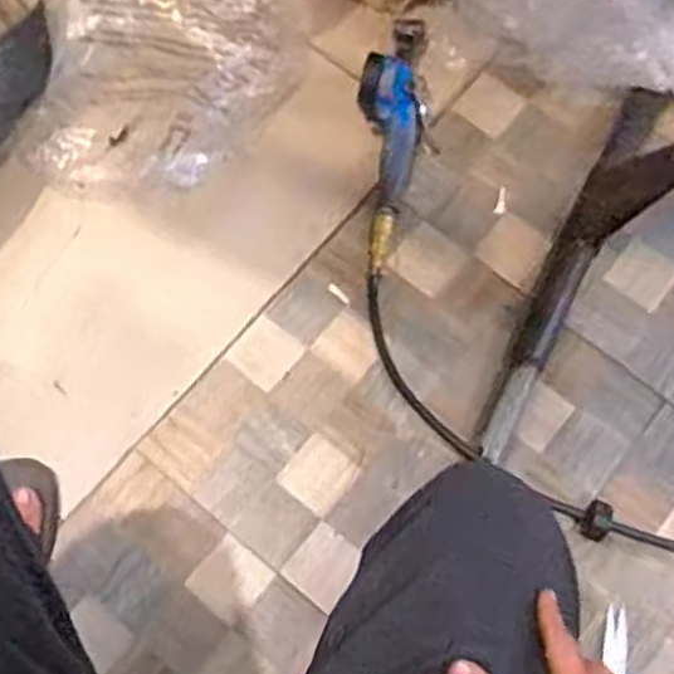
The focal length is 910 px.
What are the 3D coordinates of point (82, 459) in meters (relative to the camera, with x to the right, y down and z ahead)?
(-0.274, 0.132, 0.978)

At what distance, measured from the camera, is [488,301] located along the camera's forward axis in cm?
100.1

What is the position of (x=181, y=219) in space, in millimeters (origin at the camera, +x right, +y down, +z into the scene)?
(-178, -135, 1052)

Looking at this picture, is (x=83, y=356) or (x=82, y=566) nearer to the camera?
(x=82, y=566)

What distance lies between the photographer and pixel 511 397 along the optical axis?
3.035 feet

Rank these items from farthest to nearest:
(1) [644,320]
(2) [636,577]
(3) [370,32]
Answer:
(3) [370,32] > (1) [644,320] > (2) [636,577]

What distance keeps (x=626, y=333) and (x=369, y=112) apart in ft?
1.30

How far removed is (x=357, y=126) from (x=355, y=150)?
3.2 centimetres

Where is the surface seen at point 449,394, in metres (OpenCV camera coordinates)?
(0.119, 0.061, 0.955)

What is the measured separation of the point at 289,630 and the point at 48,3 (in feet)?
2.43

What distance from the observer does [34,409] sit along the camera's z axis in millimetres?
992

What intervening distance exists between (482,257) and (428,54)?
279mm

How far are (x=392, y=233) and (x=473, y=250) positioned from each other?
0.305ft

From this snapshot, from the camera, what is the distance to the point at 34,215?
3.406ft

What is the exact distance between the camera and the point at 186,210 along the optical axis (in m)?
1.05

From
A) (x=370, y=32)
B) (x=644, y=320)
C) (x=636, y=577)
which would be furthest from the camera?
(x=370, y=32)

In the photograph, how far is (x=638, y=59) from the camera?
1029 mm

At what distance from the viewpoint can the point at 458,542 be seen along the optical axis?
0.65 m

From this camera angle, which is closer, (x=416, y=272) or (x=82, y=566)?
(x=82, y=566)

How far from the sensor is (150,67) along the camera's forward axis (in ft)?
3.30

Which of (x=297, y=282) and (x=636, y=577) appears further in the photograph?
(x=297, y=282)

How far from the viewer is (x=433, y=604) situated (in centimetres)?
61.7

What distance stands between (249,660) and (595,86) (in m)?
0.75
